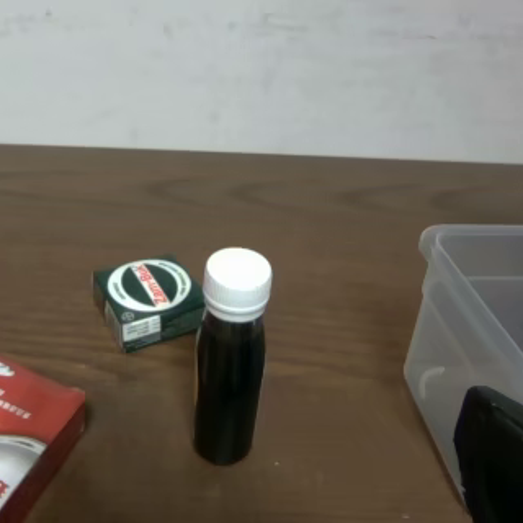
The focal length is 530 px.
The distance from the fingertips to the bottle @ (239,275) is 136 mm.
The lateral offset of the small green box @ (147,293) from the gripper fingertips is 30 mm left.
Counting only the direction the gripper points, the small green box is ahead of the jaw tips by 226 mm.
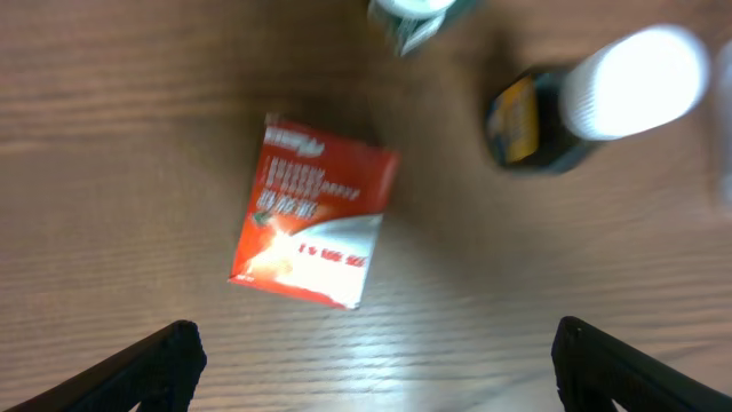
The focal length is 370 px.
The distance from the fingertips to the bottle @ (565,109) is 110 mm.
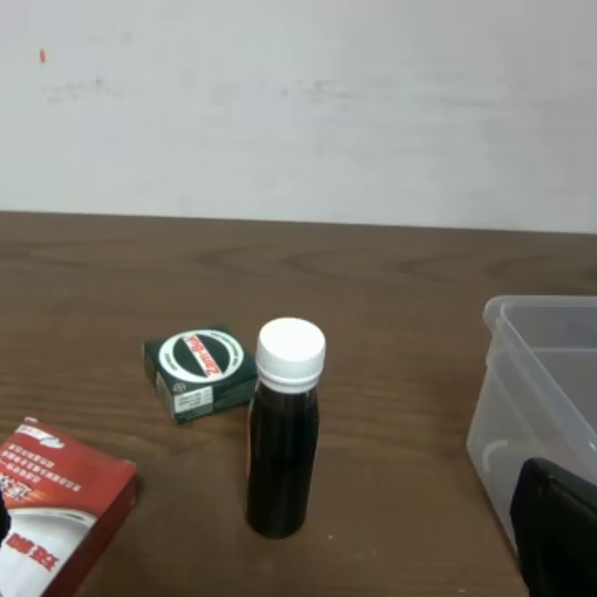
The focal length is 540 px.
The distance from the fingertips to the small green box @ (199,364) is 257 mm.
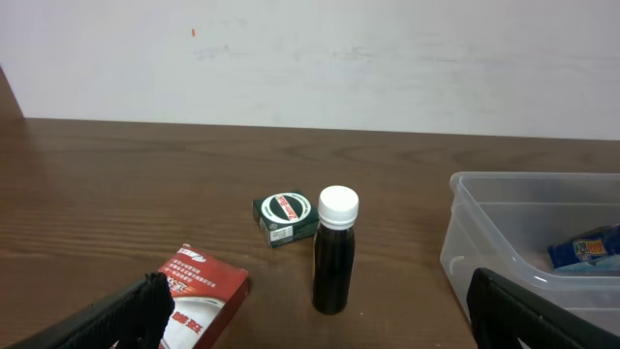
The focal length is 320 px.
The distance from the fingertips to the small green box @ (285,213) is 256 mm.
